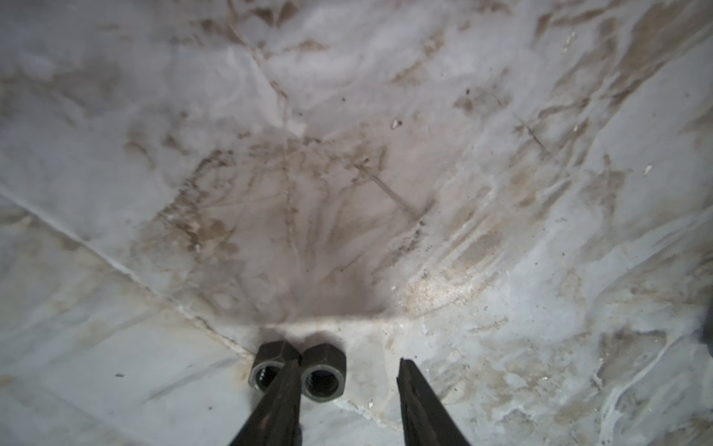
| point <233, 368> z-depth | 12.2 centimeters |
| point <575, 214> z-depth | 10.4 centimeters |
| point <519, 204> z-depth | 10.3 centimeters |
